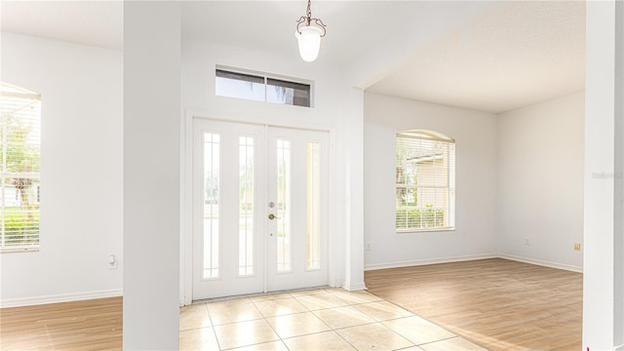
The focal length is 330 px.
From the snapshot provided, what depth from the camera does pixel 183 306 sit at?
141 inches

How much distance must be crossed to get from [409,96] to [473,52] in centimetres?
181

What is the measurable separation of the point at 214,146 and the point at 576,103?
586cm

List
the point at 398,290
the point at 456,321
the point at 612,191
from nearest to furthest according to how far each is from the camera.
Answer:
the point at 612,191 < the point at 456,321 < the point at 398,290

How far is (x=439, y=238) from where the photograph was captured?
6.06 m

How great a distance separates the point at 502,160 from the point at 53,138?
24.3ft

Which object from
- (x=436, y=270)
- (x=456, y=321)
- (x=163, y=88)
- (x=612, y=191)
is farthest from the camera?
(x=436, y=270)

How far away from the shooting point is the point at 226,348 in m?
2.65

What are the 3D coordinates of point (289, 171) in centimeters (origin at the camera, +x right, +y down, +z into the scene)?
(-30, -6, 431)

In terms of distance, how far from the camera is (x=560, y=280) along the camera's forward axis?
4.85m

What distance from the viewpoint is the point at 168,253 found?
4.96 feet

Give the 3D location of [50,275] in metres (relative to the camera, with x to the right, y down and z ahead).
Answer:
(-2.93, 1.12, 3.70)

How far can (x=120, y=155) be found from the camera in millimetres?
4004

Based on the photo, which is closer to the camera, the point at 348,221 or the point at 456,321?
the point at 456,321

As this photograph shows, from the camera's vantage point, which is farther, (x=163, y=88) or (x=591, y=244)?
(x=591, y=244)

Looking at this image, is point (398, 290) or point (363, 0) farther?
point (398, 290)

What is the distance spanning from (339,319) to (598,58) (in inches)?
113

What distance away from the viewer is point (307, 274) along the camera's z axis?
14.3ft

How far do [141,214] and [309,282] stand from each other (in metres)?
3.21

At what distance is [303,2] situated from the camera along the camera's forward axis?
304 centimetres

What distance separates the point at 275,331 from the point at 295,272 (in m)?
1.33

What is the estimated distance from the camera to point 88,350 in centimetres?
261

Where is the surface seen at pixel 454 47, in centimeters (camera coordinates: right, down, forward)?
(166, -149, 384)
